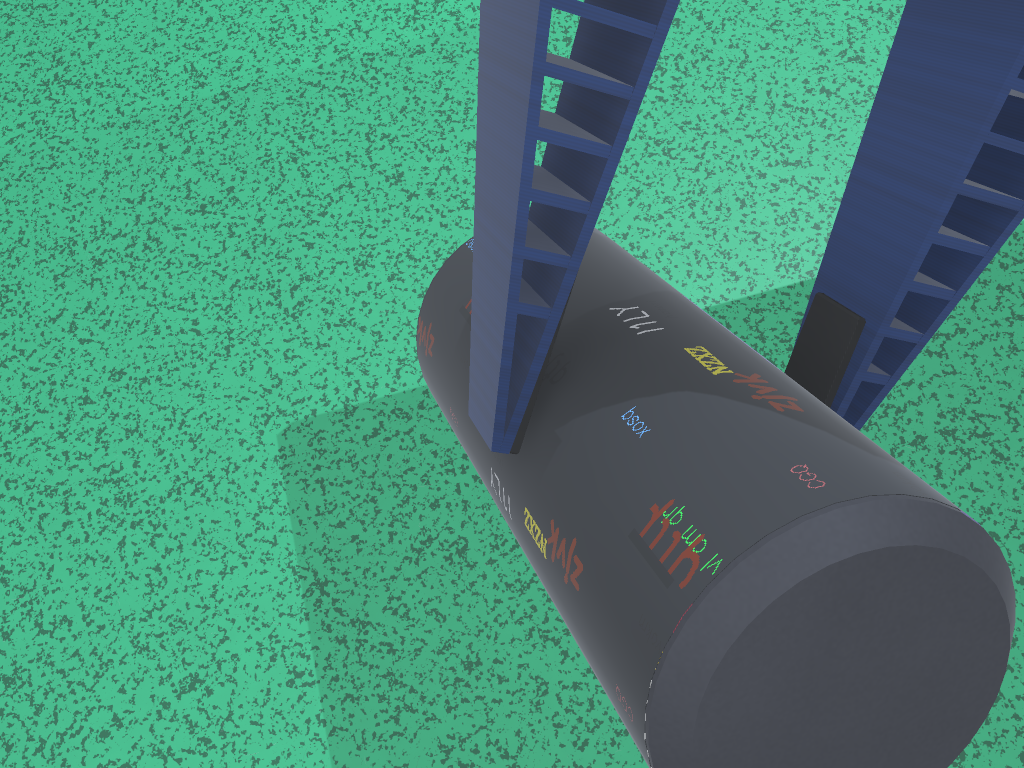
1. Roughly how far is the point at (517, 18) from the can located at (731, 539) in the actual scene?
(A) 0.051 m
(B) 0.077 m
B
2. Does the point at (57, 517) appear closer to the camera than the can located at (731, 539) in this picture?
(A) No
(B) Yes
A
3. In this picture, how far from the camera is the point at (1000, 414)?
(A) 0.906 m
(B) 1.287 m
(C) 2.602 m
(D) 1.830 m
B
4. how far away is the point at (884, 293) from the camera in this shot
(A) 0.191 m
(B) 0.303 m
A
